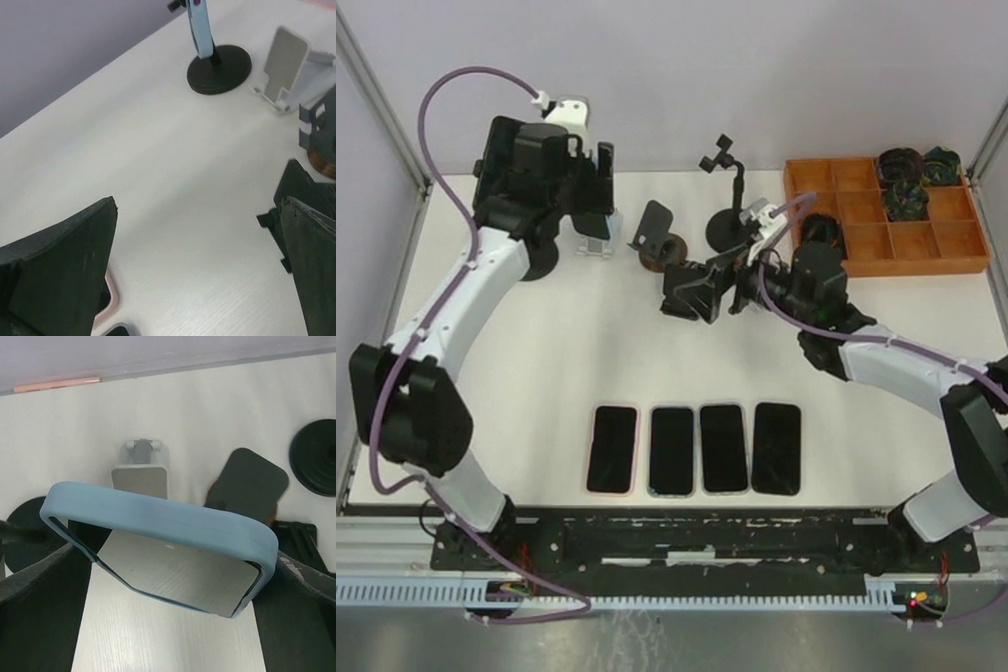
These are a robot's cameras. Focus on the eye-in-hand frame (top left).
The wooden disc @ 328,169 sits 24.7 cm from the gripper's fingertips.
